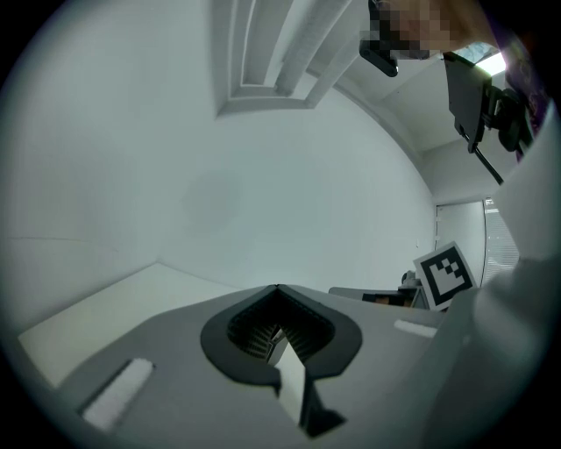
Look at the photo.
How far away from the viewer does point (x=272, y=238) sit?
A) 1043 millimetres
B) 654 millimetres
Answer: B)
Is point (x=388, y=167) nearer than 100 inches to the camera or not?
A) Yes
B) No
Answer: A)
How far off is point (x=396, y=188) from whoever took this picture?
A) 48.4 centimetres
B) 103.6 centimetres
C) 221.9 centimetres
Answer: B)
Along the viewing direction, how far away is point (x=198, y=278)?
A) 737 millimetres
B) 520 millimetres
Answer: B)
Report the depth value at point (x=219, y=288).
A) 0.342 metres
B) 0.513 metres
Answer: B)
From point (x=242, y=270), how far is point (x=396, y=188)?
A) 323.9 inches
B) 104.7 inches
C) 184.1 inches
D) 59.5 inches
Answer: D)
